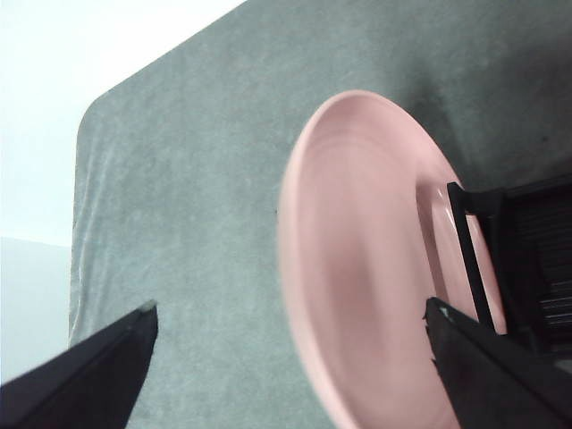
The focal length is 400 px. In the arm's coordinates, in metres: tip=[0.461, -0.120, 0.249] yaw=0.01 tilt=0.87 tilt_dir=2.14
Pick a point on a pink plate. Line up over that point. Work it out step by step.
Pink plate: pixel (374, 287)
Spot straight below the gripper: (418, 335)
Error right in the image ≈ -0.015 m
Error up in the image ≈ 0.024 m
Image right, in the arm's axes = (cos(yaw), sin(yaw)) = (cos(0.01), sin(0.01)) = (1.000, 0.010)
Image up, in the arm's axes = (-sin(yaw), cos(yaw)) = (-0.010, 1.000)
Move = error right × image right + error up × image up = -0.015 × (1.000, 0.010) + 0.024 × (-0.010, 1.000) = (-0.015, 0.024) m
Target = tip + move = (0.461, -0.120) + (-0.015, 0.024) = (0.446, -0.096) m
Distance to move = √((-0.015)² + 0.024²) = 0.028 m
Lined up to begin with (within 0.02 m)? 0.028 ≥ 0.02, so no
